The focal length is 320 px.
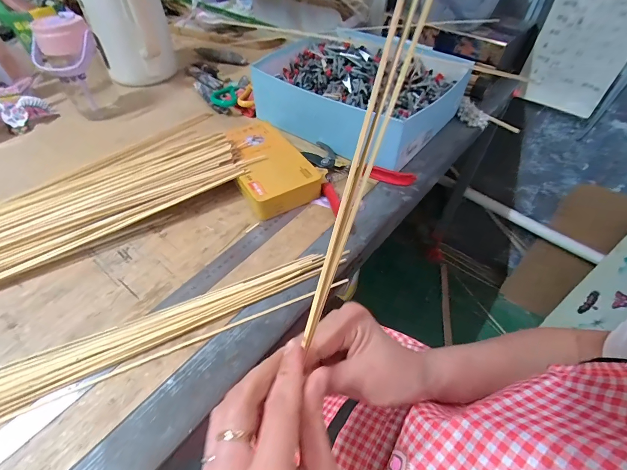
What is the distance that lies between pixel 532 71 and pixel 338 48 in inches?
19.90

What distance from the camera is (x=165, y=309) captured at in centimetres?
36.3

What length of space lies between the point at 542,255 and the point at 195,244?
1067 millimetres

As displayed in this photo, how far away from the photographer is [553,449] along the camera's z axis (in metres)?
0.173

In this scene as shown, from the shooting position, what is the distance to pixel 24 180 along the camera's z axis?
50.0 cm

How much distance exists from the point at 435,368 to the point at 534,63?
0.832 m

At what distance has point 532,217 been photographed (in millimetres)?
973

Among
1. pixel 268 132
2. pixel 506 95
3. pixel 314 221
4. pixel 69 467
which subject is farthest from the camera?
pixel 506 95

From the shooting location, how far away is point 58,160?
52.3 cm

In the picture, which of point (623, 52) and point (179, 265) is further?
point (623, 52)

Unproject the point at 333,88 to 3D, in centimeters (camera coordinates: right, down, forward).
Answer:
(3.8, -27.8, 61.1)

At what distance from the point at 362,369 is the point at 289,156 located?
34.7 cm

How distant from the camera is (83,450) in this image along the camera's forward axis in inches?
11.04

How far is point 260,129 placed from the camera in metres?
0.535

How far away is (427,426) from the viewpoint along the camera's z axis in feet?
0.727

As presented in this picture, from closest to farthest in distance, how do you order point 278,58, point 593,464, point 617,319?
point 593,464 → point 278,58 → point 617,319

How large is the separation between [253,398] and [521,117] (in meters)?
0.936

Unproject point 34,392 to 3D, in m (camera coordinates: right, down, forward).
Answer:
(-0.266, 0.150, 0.307)

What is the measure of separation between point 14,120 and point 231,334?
0.616 metres

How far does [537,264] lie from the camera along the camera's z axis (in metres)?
1.035

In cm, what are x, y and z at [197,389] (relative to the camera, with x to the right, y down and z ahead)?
(-11.2, 15.0, 31.1)

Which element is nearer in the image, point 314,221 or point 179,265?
point 179,265
